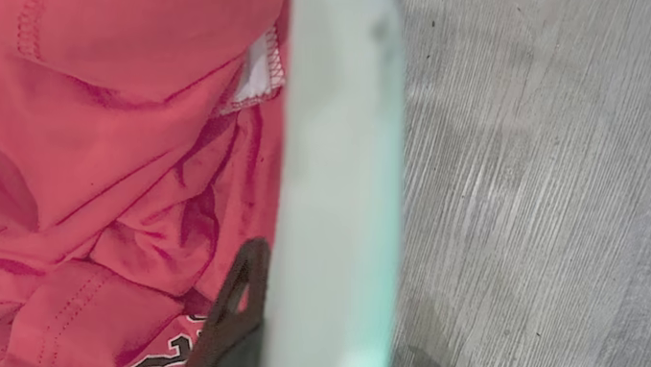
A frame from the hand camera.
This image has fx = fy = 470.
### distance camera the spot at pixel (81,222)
0.164 m

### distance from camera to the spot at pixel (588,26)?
0.409 m

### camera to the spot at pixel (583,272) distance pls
0.437 m

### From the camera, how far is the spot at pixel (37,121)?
0.143 m

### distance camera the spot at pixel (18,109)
0.141 m

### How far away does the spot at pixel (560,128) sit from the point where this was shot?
0.420 m

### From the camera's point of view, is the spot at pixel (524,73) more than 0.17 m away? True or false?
True

